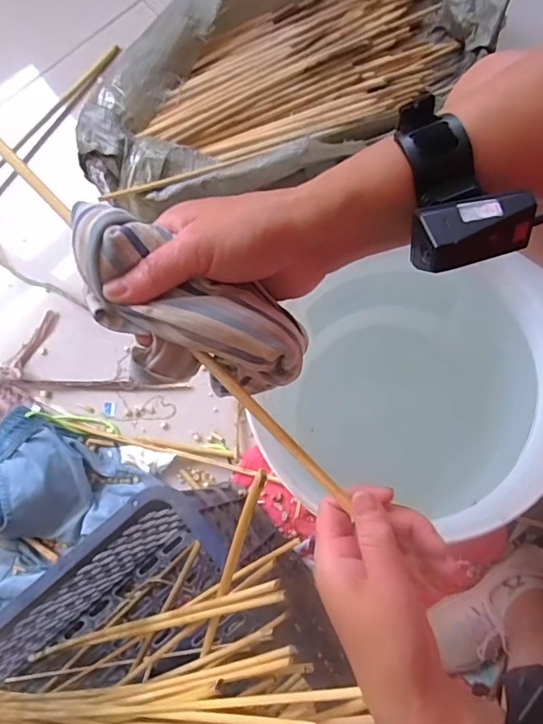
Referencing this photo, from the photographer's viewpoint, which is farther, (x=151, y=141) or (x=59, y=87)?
(x=59, y=87)

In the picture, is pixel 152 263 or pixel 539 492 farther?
pixel 539 492

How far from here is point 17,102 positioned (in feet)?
3.794

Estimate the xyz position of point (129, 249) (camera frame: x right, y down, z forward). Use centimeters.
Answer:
(-7.2, -5.9, 27.7)

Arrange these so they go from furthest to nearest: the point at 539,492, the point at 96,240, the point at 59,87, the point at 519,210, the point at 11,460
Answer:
the point at 59,87, the point at 11,460, the point at 539,492, the point at 96,240, the point at 519,210

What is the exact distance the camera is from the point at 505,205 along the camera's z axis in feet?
0.822

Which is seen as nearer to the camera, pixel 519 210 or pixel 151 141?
pixel 519 210

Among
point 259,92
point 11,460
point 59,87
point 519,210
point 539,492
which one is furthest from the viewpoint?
point 59,87

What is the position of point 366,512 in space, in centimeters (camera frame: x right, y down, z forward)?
(5.6, 8.5, 27.0)

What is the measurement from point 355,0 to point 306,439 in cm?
80.1

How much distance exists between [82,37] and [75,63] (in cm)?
5.7

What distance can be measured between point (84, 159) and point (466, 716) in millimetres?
856

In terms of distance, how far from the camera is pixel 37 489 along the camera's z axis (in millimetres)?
778

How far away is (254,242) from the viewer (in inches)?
10.33

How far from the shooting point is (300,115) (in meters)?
0.829

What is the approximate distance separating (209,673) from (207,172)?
670 mm

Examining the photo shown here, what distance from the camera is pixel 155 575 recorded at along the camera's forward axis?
755mm

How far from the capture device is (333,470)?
69.1 centimetres

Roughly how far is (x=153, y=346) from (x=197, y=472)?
545 mm

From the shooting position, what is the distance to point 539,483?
0.374 m

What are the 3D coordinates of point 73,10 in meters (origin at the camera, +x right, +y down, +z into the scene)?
(-0.403, -0.742, 1.131)

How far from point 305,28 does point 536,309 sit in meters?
0.710

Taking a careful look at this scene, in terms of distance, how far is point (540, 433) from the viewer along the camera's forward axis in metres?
0.426
